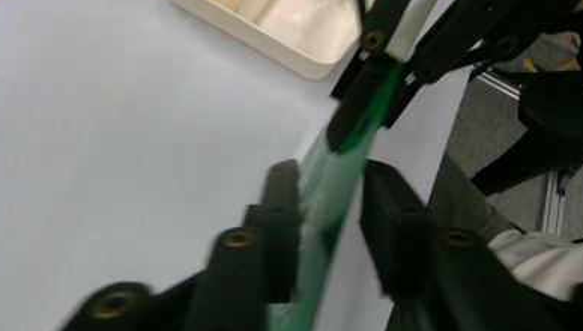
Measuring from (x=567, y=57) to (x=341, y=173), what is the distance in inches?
75.13

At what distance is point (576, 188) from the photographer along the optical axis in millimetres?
1303

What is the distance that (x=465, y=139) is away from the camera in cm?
123.7

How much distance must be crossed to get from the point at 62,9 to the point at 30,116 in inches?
4.72

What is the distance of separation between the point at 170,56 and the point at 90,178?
148 mm

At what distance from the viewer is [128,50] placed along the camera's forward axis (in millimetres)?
344

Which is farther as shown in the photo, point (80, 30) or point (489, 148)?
point (489, 148)

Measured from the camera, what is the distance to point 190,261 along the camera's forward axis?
303 mm

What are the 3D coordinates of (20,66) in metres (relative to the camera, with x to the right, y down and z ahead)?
(-0.260, -0.094, 0.317)

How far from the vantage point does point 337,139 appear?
0.143m

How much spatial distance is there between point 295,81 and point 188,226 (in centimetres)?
19.5

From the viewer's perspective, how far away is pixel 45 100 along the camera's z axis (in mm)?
314

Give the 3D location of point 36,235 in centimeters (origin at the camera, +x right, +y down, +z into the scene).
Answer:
(-21.9, 6.0, 28.3)

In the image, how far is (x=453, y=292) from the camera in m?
0.060

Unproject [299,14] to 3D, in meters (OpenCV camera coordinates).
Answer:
(0.010, -0.185, 0.399)

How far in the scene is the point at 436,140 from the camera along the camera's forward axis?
0.398 m

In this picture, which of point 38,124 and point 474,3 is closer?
point 474,3

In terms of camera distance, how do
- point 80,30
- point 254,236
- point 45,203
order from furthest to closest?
point 80,30 → point 45,203 → point 254,236

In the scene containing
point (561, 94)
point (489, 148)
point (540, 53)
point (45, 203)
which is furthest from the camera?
point (540, 53)

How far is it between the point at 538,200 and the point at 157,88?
1476 mm

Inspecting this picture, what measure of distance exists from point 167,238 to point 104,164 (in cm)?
9.2

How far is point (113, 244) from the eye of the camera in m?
0.294

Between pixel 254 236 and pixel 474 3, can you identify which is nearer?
pixel 254 236
